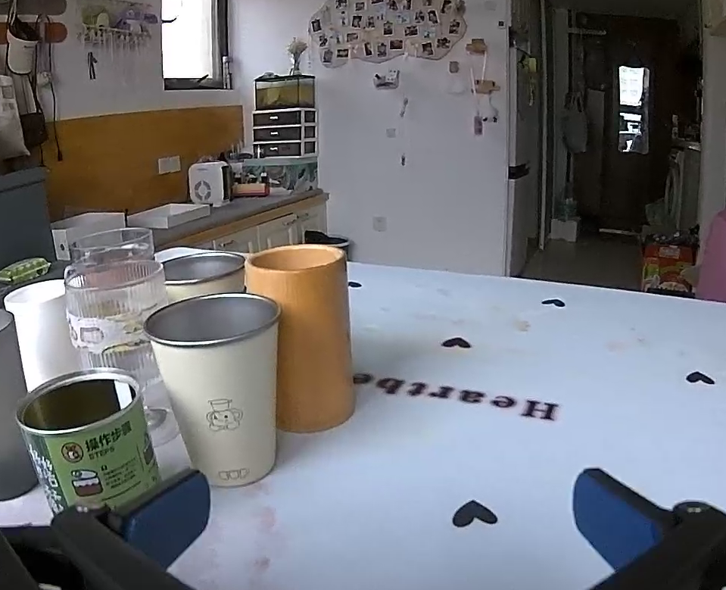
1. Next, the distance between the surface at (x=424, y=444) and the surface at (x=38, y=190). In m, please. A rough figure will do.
1.9
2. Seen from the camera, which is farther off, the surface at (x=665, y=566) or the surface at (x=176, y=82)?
surface at (x=176, y=82)
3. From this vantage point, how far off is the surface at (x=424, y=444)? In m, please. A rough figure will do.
0.4
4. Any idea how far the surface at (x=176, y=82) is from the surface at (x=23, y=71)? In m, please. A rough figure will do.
1.1
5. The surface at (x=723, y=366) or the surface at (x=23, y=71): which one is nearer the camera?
surface at (x=723, y=366)
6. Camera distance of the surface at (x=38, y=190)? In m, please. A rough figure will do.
1.8
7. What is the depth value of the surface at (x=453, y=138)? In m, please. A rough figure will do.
2.9
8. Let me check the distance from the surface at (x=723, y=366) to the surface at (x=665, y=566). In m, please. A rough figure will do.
0.5
